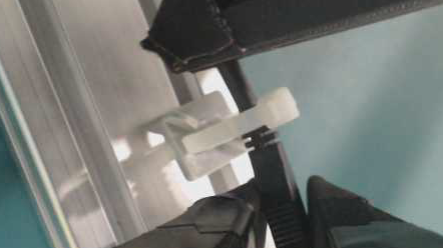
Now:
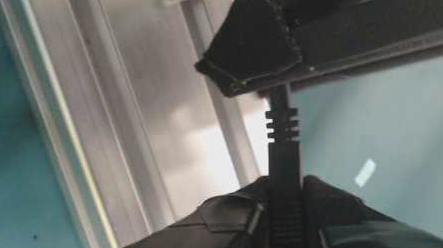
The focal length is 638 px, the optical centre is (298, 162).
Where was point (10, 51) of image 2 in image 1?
[43, 231]
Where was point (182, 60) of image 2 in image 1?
hidden
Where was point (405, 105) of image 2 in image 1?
out of view
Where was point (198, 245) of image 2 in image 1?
on the gripper
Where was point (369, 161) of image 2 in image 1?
out of view
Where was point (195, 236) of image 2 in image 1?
on the gripper
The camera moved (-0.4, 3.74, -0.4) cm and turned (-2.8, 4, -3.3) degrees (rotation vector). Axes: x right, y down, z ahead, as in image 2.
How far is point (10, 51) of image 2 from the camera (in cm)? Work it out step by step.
In image 1: (43, 231)
Lens distortion: small
With the camera's turn undone = (43, 231) rotated by (2.8, -4, 3.3) degrees = (-12, 185)
Parallax in y = 185 - 51 = 134 px
Pixels from centre = 185 - 162 = 23 px
Depth = (focal length * move down - pixels from centre * move ahead) / parallax = (638 * 3.74 - 23 * (-0.4)) / 134 = (2386.12 - (-9.2)) / 134 = 2395.32 / 134 = 17.9 cm
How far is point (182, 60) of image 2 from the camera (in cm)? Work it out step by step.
In image 1: hidden, so can't triangulate
Depth by eye ~ 17.8 cm
